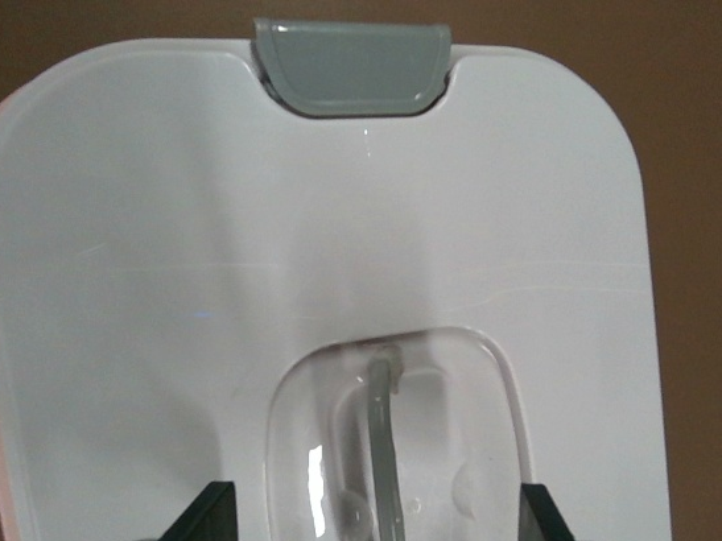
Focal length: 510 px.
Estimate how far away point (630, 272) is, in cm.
20.1
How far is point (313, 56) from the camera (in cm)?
15.8
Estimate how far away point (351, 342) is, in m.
0.174
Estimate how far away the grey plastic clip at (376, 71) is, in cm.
16.6
